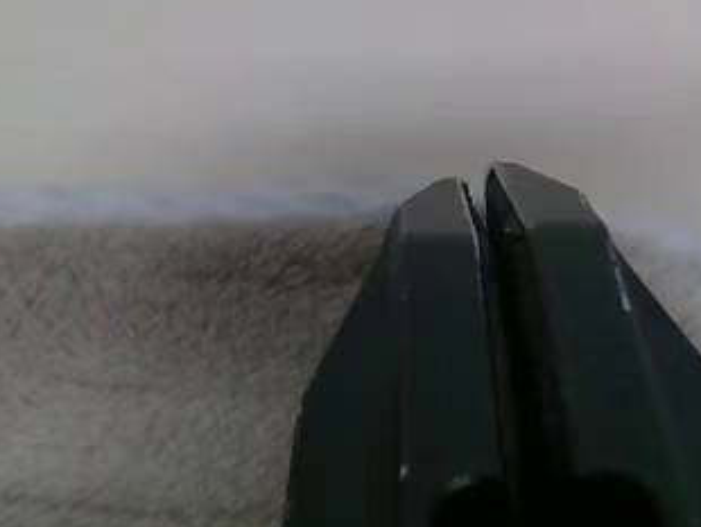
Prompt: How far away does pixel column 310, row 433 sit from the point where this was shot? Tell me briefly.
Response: Relative to the camera, pixel column 310, row 433 sits at a depth of 6.5cm.

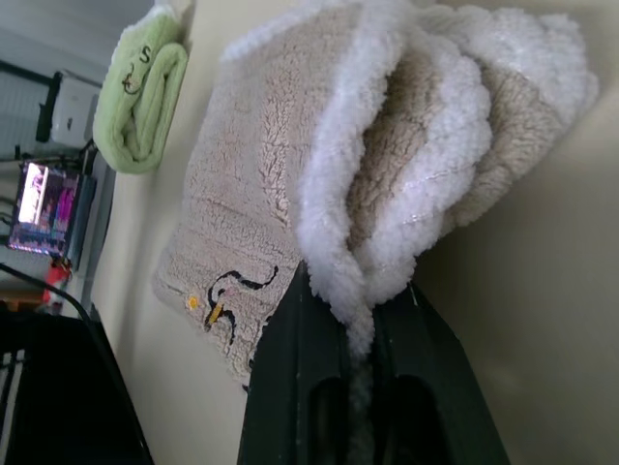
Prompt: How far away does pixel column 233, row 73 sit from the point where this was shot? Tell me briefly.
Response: Relative to the camera, pixel column 233, row 73 sits at a depth of 15.0cm.

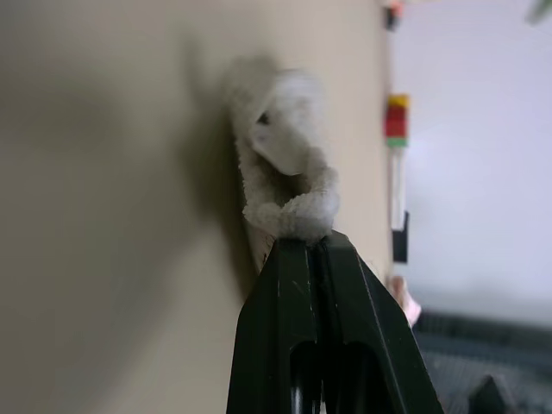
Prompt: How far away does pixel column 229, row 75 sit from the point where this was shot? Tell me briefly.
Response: Relative to the camera, pixel column 229, row 75 sits at a depth of 11.1cm.

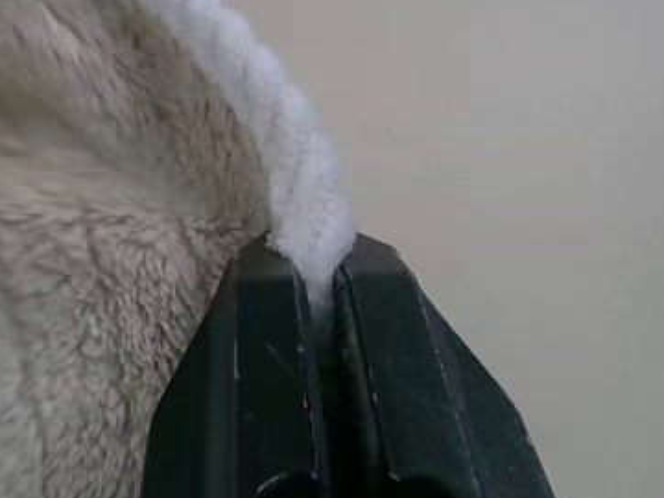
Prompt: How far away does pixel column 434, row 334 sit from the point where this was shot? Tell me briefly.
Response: Relative to the camera, pixel column 434, row 334 sits at a depth of 7.2cm.

